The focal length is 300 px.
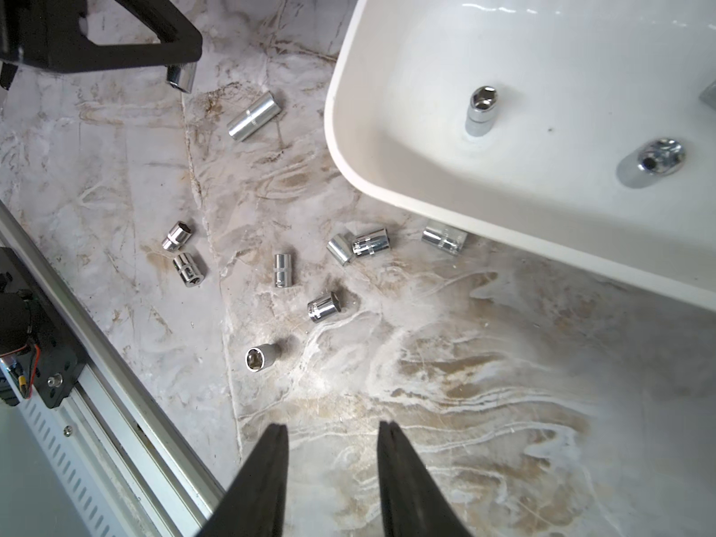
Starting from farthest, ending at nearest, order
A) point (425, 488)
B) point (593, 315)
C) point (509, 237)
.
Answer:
point (593, 315)
point (509, 237)
point (425, 488)

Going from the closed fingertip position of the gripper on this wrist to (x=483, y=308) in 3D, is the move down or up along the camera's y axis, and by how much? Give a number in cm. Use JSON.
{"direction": "up", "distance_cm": 2.6}

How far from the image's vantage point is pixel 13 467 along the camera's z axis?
1.029 feet

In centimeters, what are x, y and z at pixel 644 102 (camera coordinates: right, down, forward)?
(16.5, -8.9, 18.8)

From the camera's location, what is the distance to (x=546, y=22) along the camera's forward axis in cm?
20.2

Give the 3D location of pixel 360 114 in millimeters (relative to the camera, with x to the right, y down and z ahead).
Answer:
(1, -96, 202)

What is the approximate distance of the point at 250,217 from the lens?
25.6 centimetres

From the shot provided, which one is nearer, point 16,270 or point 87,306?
point 87,306

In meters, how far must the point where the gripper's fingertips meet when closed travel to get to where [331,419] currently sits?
0.14

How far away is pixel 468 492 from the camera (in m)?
0.20

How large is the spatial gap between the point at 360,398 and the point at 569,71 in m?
0.24

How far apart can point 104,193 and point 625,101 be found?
44.8cm

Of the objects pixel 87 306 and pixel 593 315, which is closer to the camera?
pixel 593 315

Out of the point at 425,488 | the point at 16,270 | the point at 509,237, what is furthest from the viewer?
the point at 16,270

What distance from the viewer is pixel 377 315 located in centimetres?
22.2

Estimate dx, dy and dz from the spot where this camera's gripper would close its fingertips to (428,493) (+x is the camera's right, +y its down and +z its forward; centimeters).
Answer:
(2.2, -0.4, -2.8)

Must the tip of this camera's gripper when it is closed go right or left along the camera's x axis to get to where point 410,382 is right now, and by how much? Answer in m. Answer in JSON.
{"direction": "right", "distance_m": 0.043}

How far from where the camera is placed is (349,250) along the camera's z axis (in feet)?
0.71

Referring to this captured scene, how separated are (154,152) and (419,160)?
0.26 m

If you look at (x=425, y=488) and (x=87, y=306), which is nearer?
(x=425, y=488)

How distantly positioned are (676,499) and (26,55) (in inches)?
14.66

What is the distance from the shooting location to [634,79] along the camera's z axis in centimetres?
18.9

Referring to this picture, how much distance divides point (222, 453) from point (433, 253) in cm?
23.3

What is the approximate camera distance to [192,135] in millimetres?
278

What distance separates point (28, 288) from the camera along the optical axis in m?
0.32

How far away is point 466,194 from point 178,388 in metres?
0.29

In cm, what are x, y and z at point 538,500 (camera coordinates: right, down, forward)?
(10.8, 13.0, 19.2)
